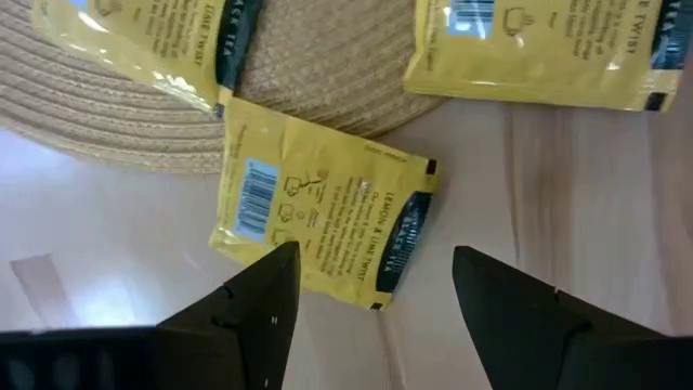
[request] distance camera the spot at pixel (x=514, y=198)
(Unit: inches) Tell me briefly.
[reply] 4.8 inches.
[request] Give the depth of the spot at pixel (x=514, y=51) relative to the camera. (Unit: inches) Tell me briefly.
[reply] That's 4.0 inches.
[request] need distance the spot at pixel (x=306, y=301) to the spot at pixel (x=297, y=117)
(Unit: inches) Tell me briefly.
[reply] Just about 2.9 inches.
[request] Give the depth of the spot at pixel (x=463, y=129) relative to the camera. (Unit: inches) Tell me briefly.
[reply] Roughly 4.6 inches.
